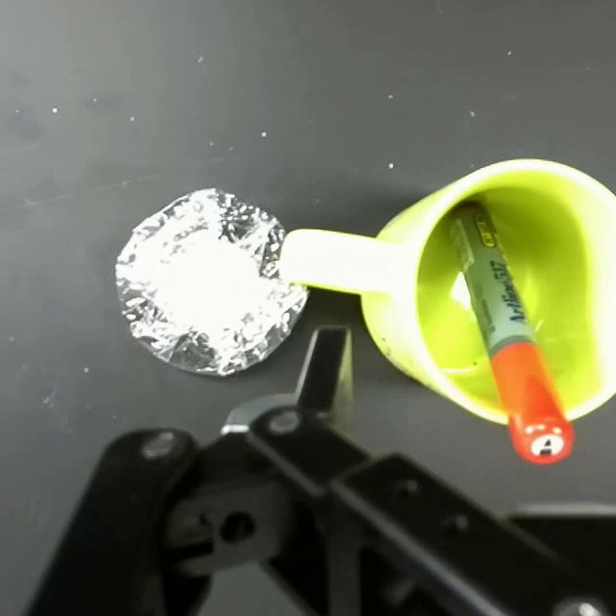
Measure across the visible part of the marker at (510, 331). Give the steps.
True size: about 1.6 cm
Endpoints: (484, 341), (531, 325)
Size in the image = sqrt((531 - 484)^2 + (341 - 325)^2) = 50 px
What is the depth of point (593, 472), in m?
0.337
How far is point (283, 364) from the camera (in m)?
0.302
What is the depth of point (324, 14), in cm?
30.9
